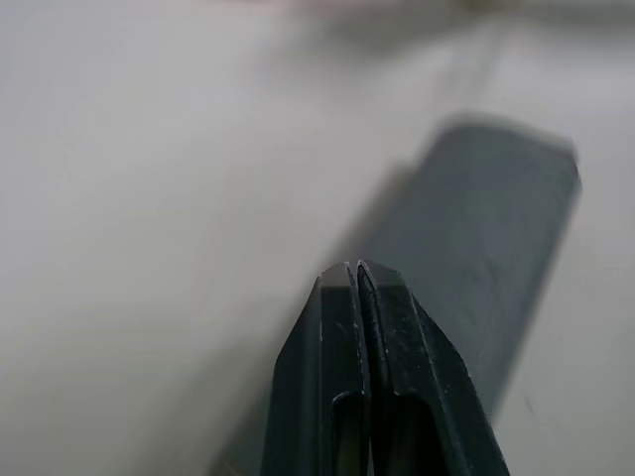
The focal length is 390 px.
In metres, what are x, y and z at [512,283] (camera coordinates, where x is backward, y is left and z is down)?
(-0.128, -0.064, 0.014)

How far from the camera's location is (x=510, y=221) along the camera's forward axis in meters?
0.138

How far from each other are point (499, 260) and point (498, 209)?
0.021 meters

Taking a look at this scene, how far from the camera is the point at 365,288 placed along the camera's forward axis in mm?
78

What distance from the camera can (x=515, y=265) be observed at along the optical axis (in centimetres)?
13.1

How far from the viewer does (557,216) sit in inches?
5.69

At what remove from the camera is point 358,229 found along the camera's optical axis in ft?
0.527

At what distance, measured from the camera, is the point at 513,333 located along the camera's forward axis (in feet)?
0.401

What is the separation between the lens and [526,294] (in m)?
0.128

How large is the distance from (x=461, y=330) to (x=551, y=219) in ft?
0.198

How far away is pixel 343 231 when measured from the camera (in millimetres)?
162

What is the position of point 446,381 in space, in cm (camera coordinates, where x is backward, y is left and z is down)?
(-6.0, -2.0, 2.2)

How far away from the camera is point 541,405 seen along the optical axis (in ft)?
0.382

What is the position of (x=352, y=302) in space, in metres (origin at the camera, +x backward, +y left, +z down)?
(-0.073, -0.007, 0.012)
